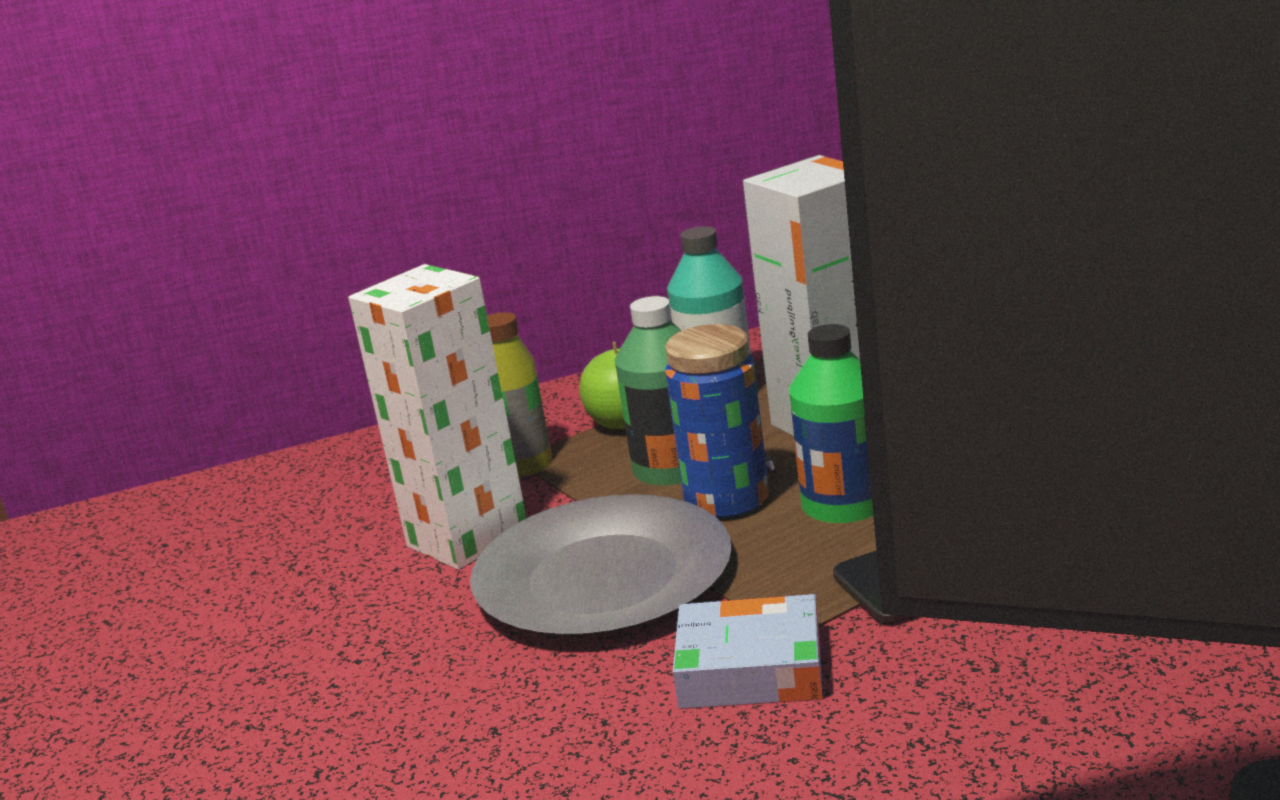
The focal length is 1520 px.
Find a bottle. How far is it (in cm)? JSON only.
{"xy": [520, 395], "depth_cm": 121.7}
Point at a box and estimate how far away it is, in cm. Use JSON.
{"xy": [747, 652], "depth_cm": 92.8}
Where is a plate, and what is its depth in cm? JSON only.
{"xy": [600, 564], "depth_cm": 109.1}
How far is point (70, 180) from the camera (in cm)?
140.8
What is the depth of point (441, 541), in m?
1.126
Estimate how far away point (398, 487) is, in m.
1.140
